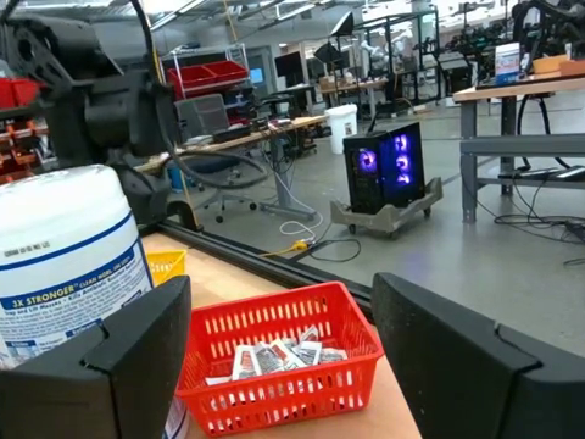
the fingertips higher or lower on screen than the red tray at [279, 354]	Higher
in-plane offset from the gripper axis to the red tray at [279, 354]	Right 0.022 m, then down 0.167 m
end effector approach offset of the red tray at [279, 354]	0.177 m
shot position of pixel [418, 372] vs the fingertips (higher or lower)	Lower
